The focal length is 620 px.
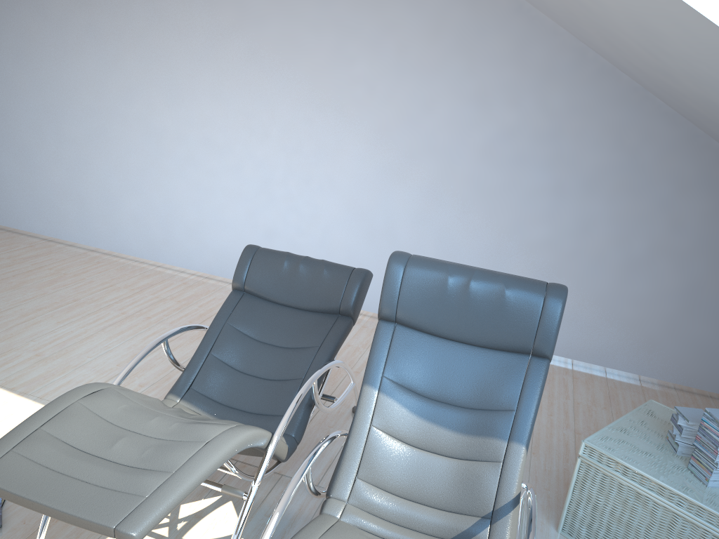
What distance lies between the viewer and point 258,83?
507 cm

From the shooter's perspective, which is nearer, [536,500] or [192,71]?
[536,500]

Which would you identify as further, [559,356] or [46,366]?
[559,356]

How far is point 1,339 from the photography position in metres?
4.09

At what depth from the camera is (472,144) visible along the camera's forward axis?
15.4 ft

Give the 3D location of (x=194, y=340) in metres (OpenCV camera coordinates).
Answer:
(-1.17, 0.51, 4.43)

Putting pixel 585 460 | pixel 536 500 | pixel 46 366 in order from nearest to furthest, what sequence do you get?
1. pixel 536 500
2. pixel 585 460
3. pixel 46 366

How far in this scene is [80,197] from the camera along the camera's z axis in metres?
5.90

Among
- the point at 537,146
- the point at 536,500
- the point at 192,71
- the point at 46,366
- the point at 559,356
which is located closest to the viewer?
the point at 536,500

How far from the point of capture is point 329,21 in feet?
15.7

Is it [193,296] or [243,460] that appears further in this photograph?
[193,296]

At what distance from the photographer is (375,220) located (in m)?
5.07

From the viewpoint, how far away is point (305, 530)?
2097 mm

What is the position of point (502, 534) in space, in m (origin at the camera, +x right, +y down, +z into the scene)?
(0.51, 0.94, 2.21)

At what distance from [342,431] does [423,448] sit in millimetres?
333

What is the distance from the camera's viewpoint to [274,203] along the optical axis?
530cm

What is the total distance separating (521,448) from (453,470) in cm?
27

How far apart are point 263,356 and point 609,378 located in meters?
2.87

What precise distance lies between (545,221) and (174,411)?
3.21 meters

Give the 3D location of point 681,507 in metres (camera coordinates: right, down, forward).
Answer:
(1.31, 0.97, 2.53)

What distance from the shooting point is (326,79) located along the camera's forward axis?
16.1 feet

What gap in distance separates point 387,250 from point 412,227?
0.29 metres

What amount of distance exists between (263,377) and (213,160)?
283 centimetres
